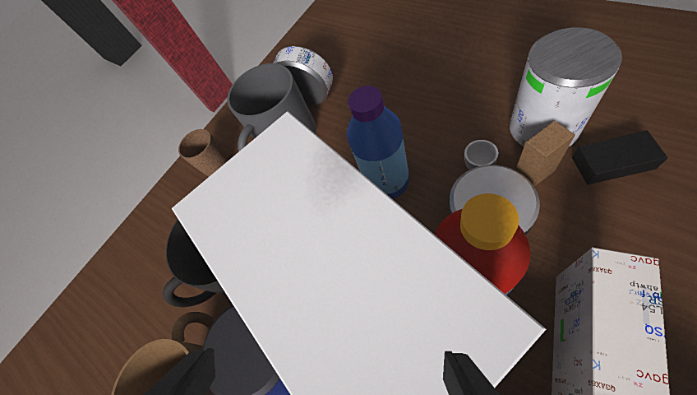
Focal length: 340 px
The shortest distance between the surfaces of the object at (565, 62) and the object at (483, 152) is 30 mm.
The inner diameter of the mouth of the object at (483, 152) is 31 mm.
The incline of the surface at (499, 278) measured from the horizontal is 62 deg.
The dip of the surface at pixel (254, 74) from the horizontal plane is 89 deg.
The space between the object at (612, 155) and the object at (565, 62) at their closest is 11 mm.
